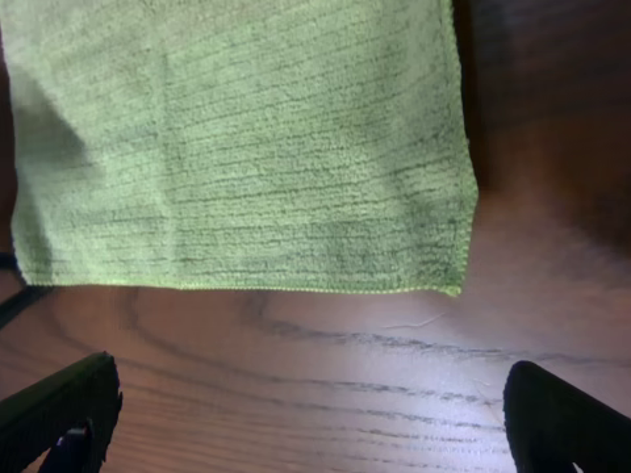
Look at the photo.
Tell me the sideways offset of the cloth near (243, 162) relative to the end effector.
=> 3.1 centimetres left
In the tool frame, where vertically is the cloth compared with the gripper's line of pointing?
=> 2.0 centimetres up
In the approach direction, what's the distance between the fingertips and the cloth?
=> roughly 12.0 centimetres
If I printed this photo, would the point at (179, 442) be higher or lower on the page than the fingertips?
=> lower
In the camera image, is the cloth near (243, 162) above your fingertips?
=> yes
